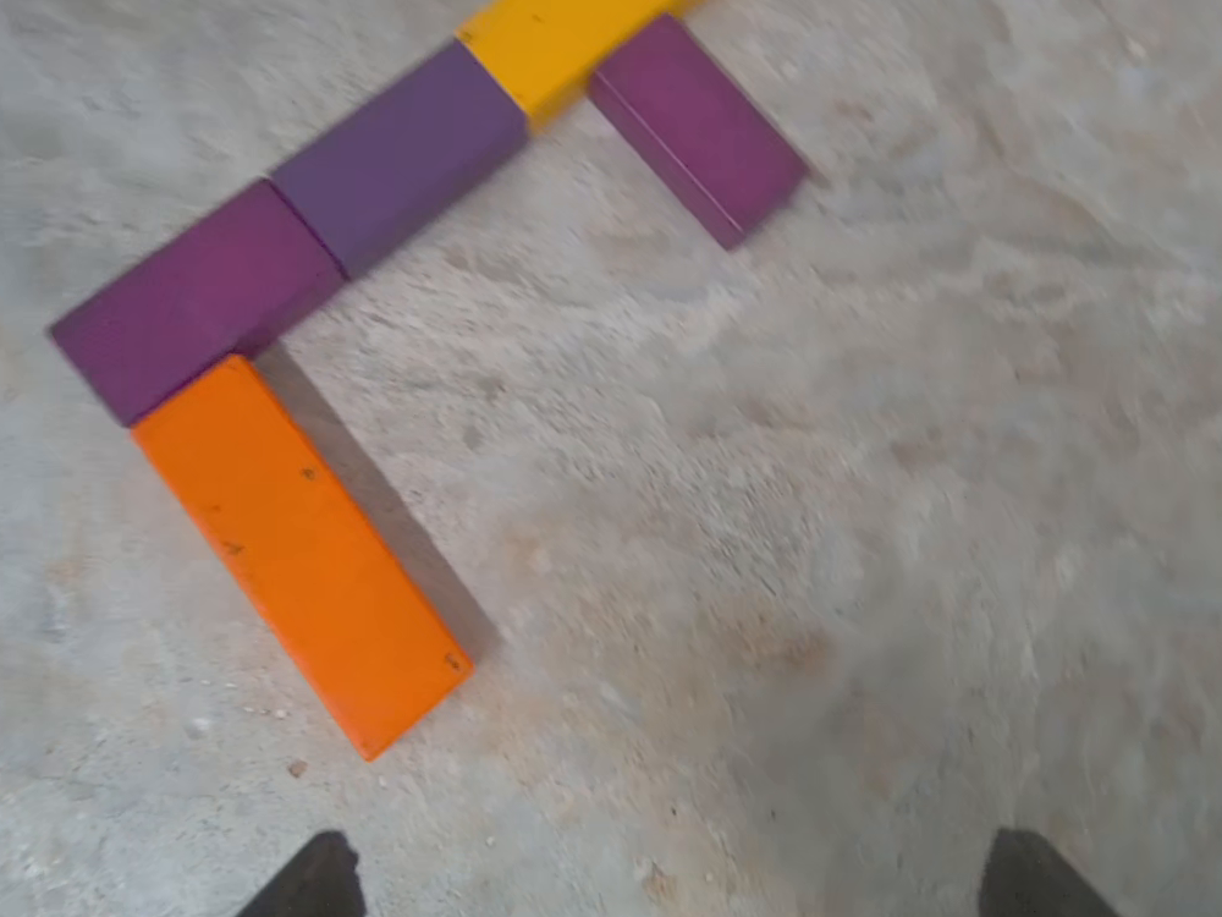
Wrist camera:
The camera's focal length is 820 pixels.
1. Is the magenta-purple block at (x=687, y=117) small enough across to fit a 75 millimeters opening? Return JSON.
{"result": true}
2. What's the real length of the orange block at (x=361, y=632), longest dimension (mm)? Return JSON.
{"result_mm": 91}
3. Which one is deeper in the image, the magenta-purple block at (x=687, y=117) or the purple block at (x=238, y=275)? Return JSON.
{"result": "magenta-purple block"}
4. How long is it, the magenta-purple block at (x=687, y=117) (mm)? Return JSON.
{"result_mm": 63}
